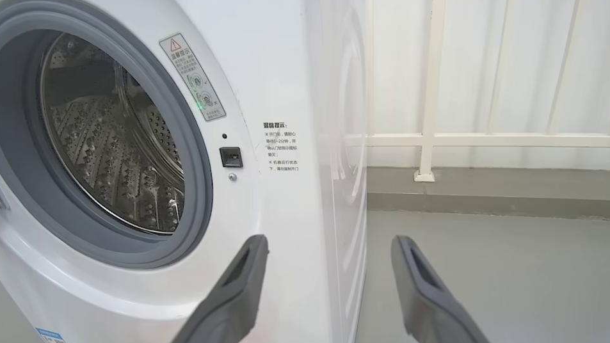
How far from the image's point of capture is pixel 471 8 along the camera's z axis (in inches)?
36.87

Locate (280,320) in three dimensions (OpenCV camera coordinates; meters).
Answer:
(-0.031, 0.188, 0.381)

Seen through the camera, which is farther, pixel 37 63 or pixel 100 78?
pixel 100 78

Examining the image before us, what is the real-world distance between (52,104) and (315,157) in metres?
0.45

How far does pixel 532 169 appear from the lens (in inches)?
43.87

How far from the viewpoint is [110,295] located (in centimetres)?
48.3

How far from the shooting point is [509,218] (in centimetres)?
96.2

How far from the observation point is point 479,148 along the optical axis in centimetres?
114.3

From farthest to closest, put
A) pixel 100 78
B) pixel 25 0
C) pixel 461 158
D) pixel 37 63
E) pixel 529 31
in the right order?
1. pixel 461 158
2. pixel 529 31
3. pixel 100 78
4. pixel 37 63
5. pixel 25 0

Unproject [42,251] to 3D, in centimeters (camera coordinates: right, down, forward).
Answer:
(-41.1, 12.5, 48.5)

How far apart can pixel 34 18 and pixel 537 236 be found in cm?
114.7

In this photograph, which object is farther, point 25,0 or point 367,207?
point 367,207

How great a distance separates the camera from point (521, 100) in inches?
39.28

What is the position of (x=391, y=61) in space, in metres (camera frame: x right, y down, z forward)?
(0.279, -0.352, 1.017)

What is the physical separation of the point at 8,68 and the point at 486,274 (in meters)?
0.98

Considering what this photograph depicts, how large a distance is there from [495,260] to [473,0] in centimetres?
75.8

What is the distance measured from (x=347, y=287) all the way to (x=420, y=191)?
2.238 ft

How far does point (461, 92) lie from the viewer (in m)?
1.03

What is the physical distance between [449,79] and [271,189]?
0.94 metres

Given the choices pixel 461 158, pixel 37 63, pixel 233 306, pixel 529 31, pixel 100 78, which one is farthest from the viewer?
pixel 461 158

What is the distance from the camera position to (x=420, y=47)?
97.8 centimetres

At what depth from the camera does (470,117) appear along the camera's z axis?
3.470 ft

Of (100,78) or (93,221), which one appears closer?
(93,221)
